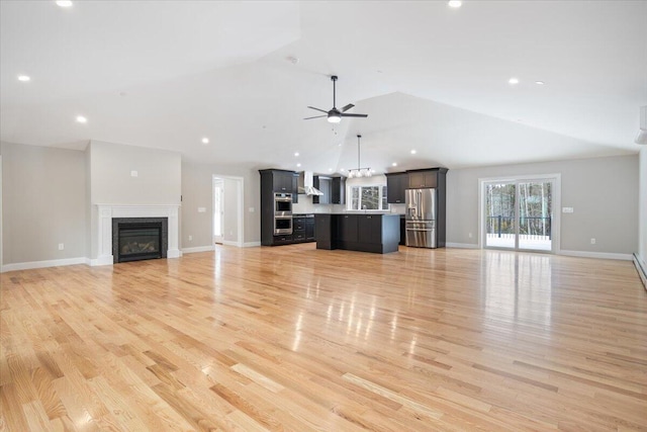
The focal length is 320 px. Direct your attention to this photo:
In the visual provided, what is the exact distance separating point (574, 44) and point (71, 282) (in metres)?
6.77

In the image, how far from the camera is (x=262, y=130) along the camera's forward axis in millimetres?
7379

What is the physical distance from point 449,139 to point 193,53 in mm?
6105

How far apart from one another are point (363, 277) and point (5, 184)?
6.68 m

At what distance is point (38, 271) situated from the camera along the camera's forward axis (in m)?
5.89

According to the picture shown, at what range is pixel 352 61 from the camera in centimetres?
421

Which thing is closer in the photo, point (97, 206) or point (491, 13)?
point (491, 13)

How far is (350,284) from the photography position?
15.7ft

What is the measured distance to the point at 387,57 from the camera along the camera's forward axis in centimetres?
377

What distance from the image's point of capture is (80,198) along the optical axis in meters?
6.78

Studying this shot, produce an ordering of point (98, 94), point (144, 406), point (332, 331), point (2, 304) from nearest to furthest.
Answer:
point (144, 406) → point (332, 331) → point (2, 304) → point (98, 94)

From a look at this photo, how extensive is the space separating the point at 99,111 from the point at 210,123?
190 cm

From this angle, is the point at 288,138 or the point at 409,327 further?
the point at 288,138

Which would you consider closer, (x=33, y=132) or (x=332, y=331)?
(x=332, y=331)

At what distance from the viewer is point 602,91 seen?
11.5 ft

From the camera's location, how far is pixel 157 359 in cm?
237

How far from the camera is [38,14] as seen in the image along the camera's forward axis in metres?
2.77

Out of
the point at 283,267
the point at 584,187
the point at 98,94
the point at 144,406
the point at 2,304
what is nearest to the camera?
the point at 144,406

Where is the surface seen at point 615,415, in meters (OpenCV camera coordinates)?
(1.55, 1.06, 1.71)

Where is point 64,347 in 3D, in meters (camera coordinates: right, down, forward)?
(-2.08, 1.06, 2.60)

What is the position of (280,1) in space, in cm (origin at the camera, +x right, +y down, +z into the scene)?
(-41, -202, 305)

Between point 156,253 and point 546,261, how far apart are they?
853cm

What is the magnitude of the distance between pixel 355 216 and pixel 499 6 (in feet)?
20.7
